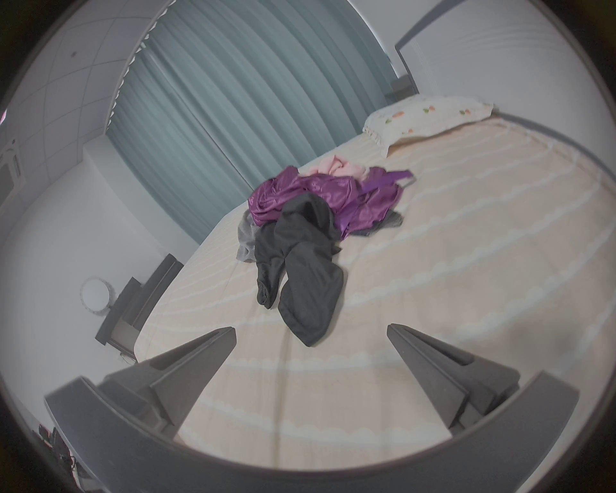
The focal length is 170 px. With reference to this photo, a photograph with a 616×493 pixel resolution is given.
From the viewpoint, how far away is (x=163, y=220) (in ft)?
6.888

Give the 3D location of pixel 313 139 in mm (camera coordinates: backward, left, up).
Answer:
(-1298, -54, 937)

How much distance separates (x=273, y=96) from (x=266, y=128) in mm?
291

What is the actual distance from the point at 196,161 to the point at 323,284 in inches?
83.62

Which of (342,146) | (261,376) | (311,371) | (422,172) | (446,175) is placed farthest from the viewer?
(342,146)

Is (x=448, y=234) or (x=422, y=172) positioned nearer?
(x=448, y=234)

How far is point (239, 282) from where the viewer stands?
16.19 inches

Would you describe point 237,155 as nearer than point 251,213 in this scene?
No

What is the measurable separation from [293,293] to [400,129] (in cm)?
59.0

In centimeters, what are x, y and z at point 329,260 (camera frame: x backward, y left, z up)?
(-25.1, -3.3, -2.0)

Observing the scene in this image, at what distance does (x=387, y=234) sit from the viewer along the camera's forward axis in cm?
25.3

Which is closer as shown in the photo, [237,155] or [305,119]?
[305,119]

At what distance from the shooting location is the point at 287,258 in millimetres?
280

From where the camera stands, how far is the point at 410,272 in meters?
0.187

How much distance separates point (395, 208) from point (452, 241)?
0.128m

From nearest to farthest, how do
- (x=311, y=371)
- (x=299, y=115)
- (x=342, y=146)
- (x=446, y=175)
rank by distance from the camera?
(x=311, y=371), (x=446, y=175), (x=342, y=146), (x=299, y=115)

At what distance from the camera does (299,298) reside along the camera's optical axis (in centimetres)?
23.6

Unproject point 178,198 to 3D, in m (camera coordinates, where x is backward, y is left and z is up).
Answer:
(-1.958, 1.843, 0.697)

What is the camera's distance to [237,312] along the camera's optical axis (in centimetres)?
32.8

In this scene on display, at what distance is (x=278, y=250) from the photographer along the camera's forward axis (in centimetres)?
34.8

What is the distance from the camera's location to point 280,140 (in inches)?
52.77

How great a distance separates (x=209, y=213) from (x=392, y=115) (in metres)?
2.316

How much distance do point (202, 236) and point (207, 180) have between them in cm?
107.4
